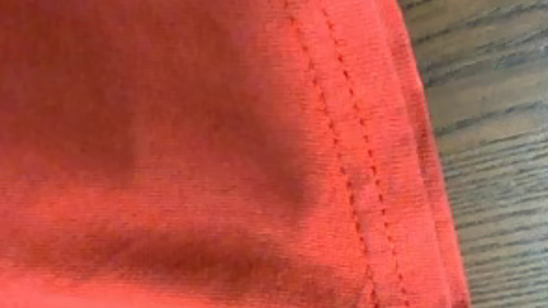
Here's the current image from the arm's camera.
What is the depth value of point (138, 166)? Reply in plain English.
In camera coordinates, point (138, 166) has a depth of 129 mm.

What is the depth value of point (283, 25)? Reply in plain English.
In camera coordinates, point (283, 25) has a depth of 112 mm.

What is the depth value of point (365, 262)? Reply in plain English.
In camera coordinates, point (365, 262) has a depth of 128 mm.

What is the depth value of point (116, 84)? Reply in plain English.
In camera coordinates, point (116, 84) has a depth of 123 mm.

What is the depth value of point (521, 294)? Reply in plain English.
In camera coordinates, point (521, 294) has a depth of 129 mm.

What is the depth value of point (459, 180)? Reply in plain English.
In camera coordinates, point (459, 180) has a depth of 121 mm.

